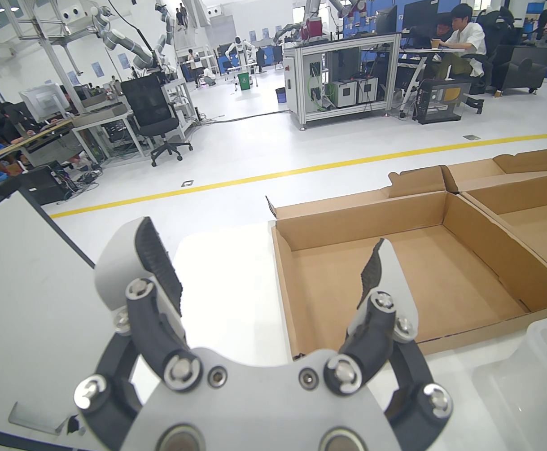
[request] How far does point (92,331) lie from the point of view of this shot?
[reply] 17.5 in
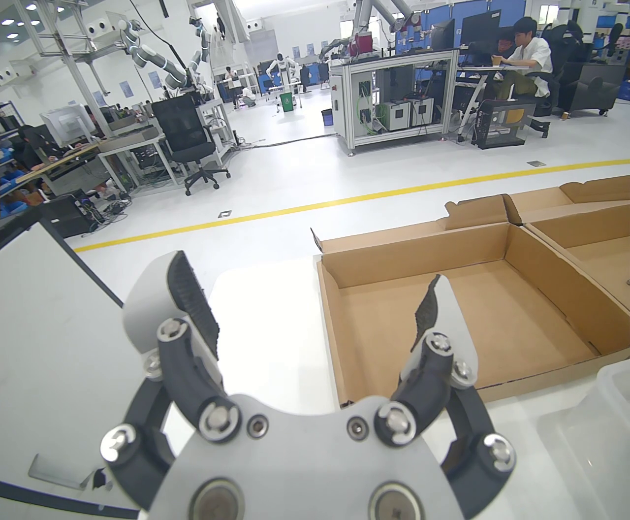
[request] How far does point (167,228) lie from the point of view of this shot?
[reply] 92.0 in
